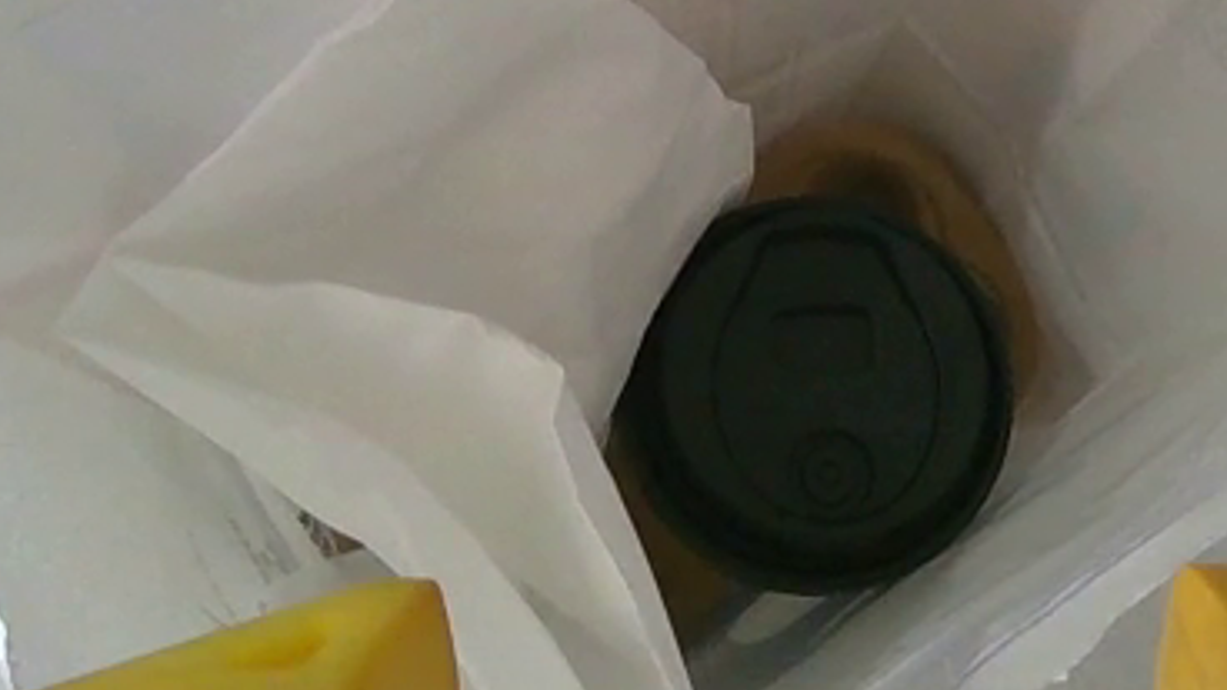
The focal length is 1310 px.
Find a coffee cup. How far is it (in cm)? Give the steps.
Position in the image: (818, 395)
Edges: (725, 574), (921, 230)
Size in the image = √((921 - 725)² + (574 - 230)²) = 396 px
True size ≈ 8.7 cm
Depth = focal length · true size / size in the image = 1310 · 8.7 / 396 = 28.8 cm
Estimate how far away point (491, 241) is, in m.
0.211
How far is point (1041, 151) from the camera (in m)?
0.331
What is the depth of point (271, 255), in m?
0.182
